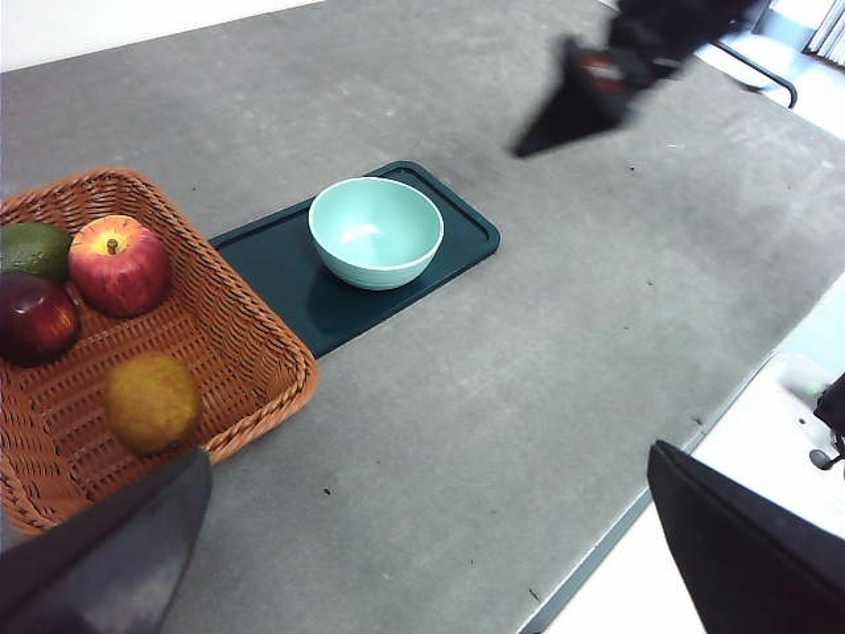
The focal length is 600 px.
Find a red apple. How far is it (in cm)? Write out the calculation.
Position in the image: (120, 262)
Edge pixels: (120, 215), (120, 317)
Apparent size = 317 - 215 = 102 px
Real size ≈ 7.8 cm
Depth = focal length × real size / apparent size = 600 × 7.8 / 102 = 45.9 cm
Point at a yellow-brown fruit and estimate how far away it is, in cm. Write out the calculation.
Position in the image: (153, 400)
Edge pixels: (136, 355), (167, 448)
Apparent size = √((167 - 136)² + (448 - 355)²) = 98 px
Real size ≈ 6.7 cm
Depth = focal length × real size / apparent size = 600 × 6.7 / 98 = 41.0 cm
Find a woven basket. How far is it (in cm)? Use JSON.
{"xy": [252, 358], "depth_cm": 45.4}
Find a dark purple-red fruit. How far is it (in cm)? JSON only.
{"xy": [36, 318], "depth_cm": 41.6}
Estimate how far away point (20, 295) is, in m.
0.413
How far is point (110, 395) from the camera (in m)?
0.396
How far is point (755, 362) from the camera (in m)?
0.576
